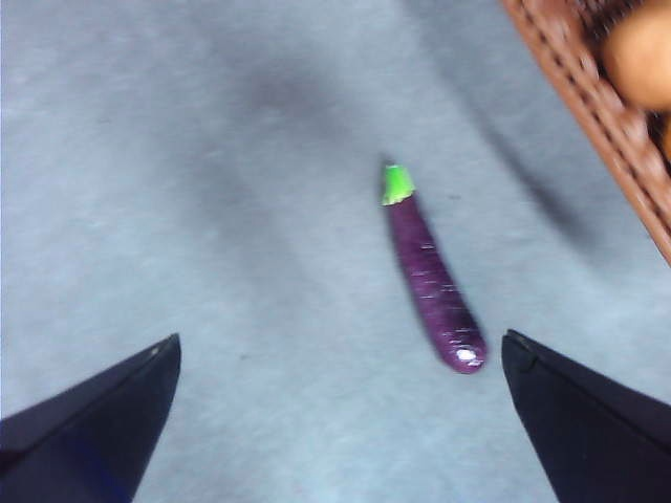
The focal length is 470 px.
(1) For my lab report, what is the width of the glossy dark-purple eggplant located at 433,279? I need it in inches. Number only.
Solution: 1.3
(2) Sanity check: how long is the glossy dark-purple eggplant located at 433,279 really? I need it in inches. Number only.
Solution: 7.0
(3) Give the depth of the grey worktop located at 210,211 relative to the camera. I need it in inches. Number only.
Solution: 16.1
